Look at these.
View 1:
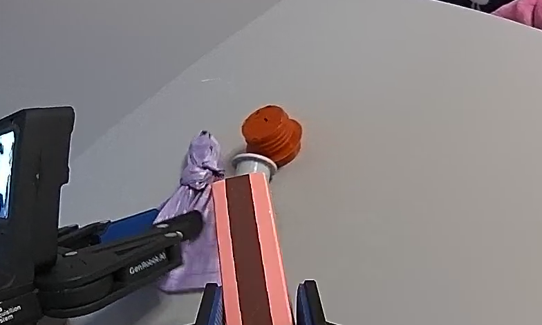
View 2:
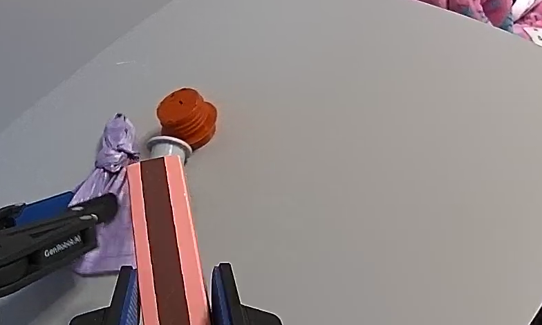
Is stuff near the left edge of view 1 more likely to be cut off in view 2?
yes
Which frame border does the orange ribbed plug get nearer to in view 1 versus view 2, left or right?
right
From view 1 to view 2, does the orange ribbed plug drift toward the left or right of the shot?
left
